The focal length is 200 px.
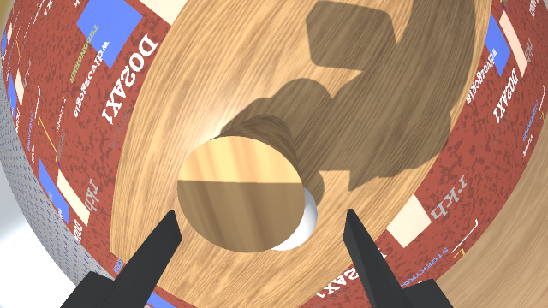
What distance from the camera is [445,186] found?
139mm

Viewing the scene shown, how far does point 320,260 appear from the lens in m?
0.162

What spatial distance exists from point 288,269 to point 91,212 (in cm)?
24.8

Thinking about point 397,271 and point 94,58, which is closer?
point 94,58

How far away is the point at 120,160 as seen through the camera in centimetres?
14.7

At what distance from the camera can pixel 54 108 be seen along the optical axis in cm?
14.0

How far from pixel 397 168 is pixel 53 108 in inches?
15.20

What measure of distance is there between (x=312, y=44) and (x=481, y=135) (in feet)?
0.627

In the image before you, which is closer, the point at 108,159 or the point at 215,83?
the point at 215,83

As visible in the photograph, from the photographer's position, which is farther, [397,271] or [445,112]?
[397,271]

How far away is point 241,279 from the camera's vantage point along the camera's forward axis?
0.570 ft

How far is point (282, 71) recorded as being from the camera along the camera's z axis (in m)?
0.123

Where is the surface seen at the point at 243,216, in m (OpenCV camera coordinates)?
(-0.009, 0.018, 0.055)

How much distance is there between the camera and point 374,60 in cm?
11.7

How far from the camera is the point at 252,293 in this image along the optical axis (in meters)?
0.179

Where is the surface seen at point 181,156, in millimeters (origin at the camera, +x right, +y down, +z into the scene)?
(-71, 2, 143)

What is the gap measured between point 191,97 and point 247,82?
0.042 meters

